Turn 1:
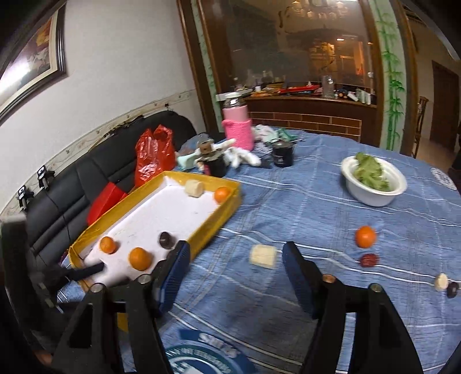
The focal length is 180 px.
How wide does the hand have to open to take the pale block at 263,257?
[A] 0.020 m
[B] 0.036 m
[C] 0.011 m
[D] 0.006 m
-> B
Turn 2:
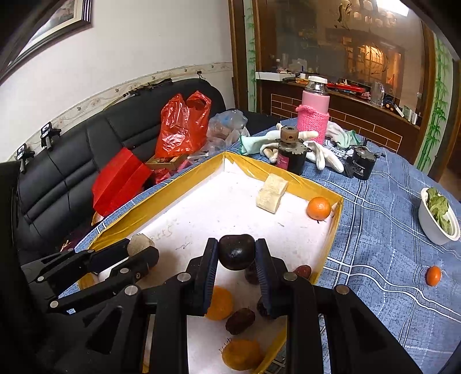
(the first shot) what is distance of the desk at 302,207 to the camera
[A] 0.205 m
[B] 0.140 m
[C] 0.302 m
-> C
